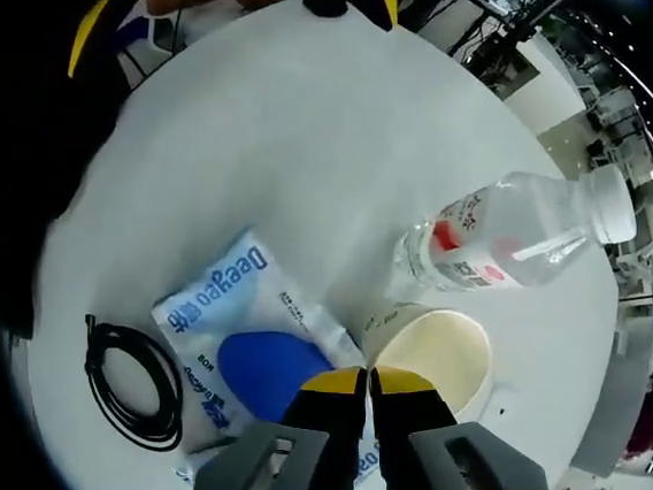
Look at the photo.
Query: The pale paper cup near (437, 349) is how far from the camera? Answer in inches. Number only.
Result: 4.5
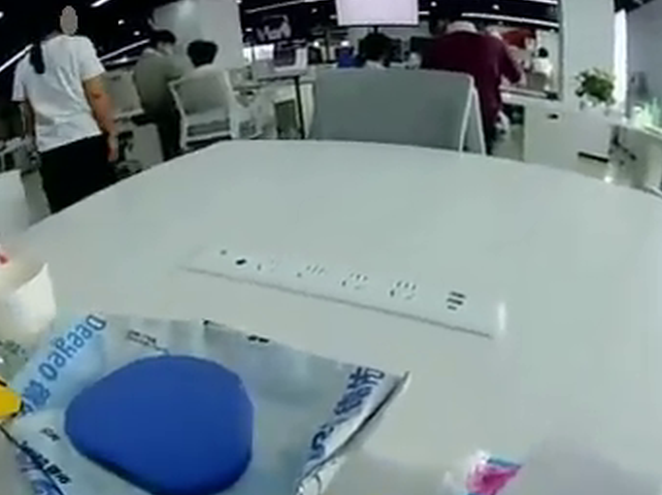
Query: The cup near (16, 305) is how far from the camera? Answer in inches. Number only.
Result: 8.2
